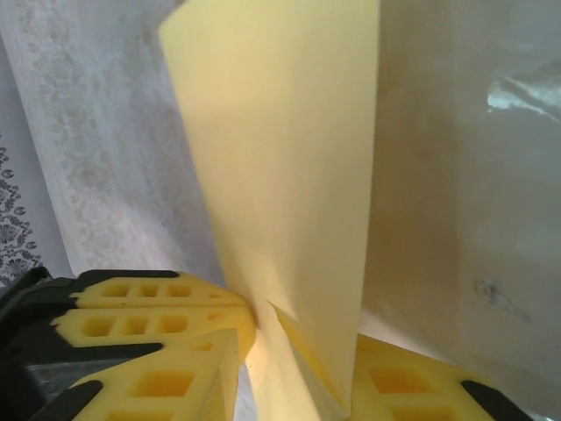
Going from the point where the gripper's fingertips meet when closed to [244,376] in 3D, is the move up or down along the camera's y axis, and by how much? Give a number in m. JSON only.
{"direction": "down", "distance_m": 0.050}

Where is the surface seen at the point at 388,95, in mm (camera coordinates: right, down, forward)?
(25, -28, 80)

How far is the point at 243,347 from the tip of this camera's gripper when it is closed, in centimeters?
3.1

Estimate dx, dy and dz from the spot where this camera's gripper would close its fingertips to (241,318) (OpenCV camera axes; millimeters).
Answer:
(-15, 2, 30)

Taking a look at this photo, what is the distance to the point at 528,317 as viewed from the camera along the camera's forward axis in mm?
71

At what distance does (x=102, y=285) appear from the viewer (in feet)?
0.435

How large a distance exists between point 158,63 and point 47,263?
53.3 centimetres

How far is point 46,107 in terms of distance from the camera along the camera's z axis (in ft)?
1.189

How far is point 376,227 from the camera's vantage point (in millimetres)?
93

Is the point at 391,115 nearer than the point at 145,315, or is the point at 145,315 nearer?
the point at 391,115

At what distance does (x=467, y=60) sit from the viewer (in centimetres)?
6.6

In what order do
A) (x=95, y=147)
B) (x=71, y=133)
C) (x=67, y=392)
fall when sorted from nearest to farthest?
(x=67, y=392) < (x=95, y=147) < (x=71, y=133)

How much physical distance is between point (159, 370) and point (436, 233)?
68mm

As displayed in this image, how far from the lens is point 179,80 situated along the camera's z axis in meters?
0.145

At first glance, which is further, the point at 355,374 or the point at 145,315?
the point at 145,315

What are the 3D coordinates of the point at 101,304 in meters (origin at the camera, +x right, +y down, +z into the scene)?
(-0.063, 0.032, 0.121)

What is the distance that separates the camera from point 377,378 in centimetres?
7.0

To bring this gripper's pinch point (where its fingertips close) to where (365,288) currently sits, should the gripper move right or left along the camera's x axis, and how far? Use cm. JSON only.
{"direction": "right", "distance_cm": 2.4}

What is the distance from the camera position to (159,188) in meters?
0.195

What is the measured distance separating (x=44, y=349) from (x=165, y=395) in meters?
0.050

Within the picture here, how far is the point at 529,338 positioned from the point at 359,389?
40mm

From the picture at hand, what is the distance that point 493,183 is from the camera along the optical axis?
0.069 metres

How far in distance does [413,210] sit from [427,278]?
1.7cm

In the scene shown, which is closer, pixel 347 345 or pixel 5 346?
pixel 347 345

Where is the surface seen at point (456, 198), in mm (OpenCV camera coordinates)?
(38, -3, 75)

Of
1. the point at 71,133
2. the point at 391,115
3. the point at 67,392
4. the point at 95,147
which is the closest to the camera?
the point at 67,392

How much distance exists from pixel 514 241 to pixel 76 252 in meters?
0.517
